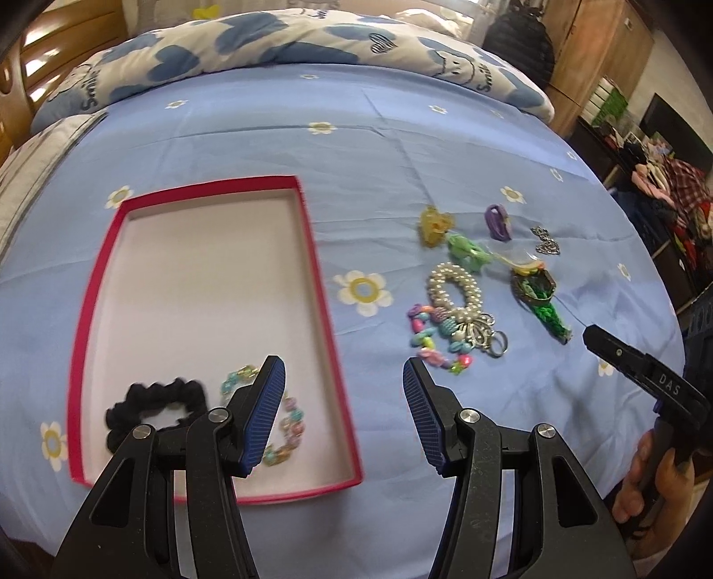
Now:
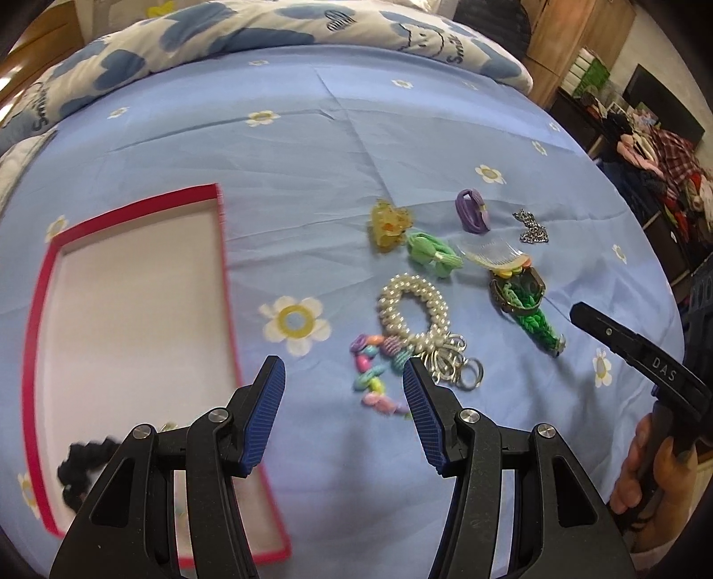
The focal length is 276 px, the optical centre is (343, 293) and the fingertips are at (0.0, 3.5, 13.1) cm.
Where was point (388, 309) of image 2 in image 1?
[436, 287]
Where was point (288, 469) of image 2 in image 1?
[358, 407]
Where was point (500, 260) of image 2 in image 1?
[520, 262]
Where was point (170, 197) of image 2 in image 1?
[248, 181]
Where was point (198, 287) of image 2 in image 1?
[280, 257]
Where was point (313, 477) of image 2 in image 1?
[378, 415]
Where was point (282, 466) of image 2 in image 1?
[353, 404]
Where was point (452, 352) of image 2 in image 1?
[484, 325]
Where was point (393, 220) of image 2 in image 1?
[439, 222]
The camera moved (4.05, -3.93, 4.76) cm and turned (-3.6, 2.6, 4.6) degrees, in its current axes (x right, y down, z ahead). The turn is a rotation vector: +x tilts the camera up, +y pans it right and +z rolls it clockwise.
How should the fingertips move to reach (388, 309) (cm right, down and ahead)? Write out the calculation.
Same point in image 1: (436, 287)
Lens distortion: small
Corrected for the turn = (436, 287) rotated by (3.6, -2.6, -4.6) degrees = (421, 263)
Parallax in y = 263 − 309 = -46 px
Pixels from centre = 263 − 293 = -30 px
Depth = (focal length × move down − pixels from centre × move ahead) ÷ parallax = (276 × (-3.93) − (-30) × 4.76) ÷ (-46) = (-1084.68 − (-142.8)) ÷ (-46) = -941.88 ÷ (-46) = 20.5 cm
Right of the camera = (x − centre x) × depth ÷ focal length = (388 − 343) × 20.5 ÷ 276 = 3.3 cm
Down from the camera = (y − centre y) × depth ÷ focal length = (309 − 293) × 20.5 ÷ 276 = 1.2 cm
Offset = (right, down, depth) − fingertips = (3.3, 1.2, 20.5) − (0.0, 3.5, 13.1) = (3.3, -2.3, 7.4) cm
Is that point where the fingertips would close? no
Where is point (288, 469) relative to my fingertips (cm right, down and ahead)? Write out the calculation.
Same point in image 1: (358, 407)
Lens distortion: too large to triangulate
Estimated depth ≈ 14.2 cm
Right of the camera ≈ -3.4 cm
Down from the camera ≈ 10.8 cm
Offset = (right, down, depth) − fingertips = (-3.4, 10.8, 14.2) − (0.0, 3.5, 13.1) = (-3.4, 7.3, 1.1) cm
Is that point where the fingertips would close? no
